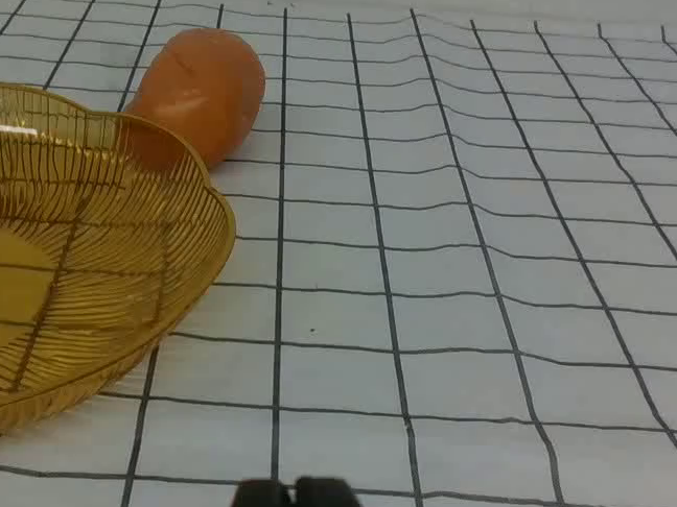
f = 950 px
Q1. What is the depth value of pixel <672, 223>? A rough figure will do.
A1. 50 cm

Q2. How far away does pixel <335, 289> sit from the point where this was shot? A rough figure will do.
A2. 42 cm

Q3. Which sits in front relative to the camera, pixel <90, 7> or pixel <168, 391>?
A3. pixel <168, 391>

Q4. Pixel <564, 247> is how far from the camera? A rough figure will do.
A4. 47 cm

